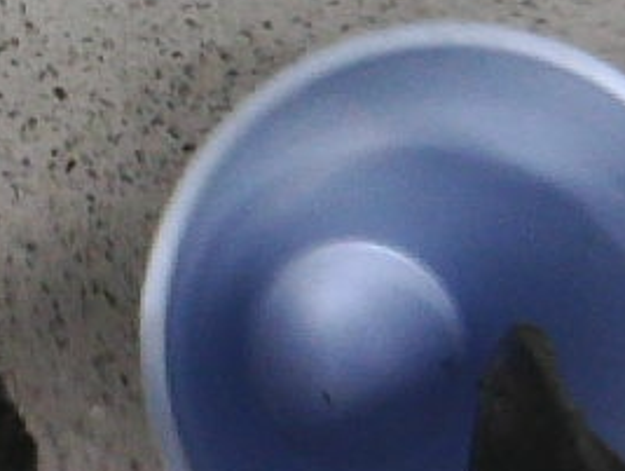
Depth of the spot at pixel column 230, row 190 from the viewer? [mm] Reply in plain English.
The scene depth at the spot at pixel column 230, row 190 is 156 mm.
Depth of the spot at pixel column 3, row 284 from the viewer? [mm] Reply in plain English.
The scene depth at the spot at pixel column 3, row 284 is 240 mm.
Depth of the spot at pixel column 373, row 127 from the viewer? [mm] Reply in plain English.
The scene depth at the spot at pixel column 373, row 127 is 172 mm.
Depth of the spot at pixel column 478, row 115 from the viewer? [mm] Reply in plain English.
The scene depth at the spot at pixel column 478, row 115 is 166 mm.
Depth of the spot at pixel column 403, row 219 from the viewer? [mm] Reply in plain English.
The scene depth at the spot at pixel column 403, row 219 is 221 mm.
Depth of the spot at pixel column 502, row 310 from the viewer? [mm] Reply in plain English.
The scene depth at the spot at pixel column 502, row 310 is 216 mm.
